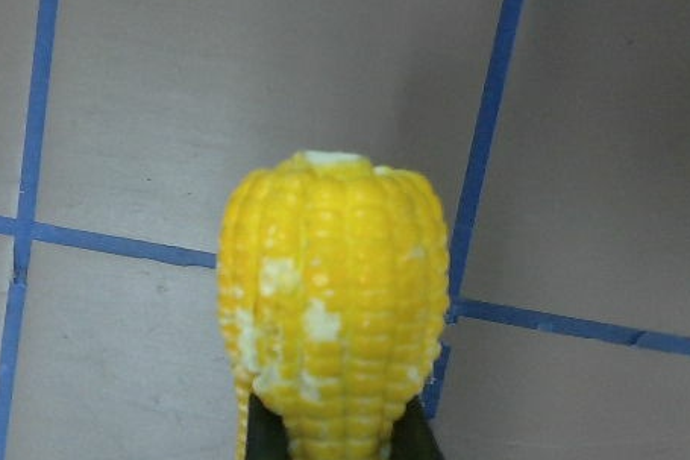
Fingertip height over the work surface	21.0 cm
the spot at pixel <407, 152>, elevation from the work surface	0.0 cm
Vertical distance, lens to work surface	36.0 cm
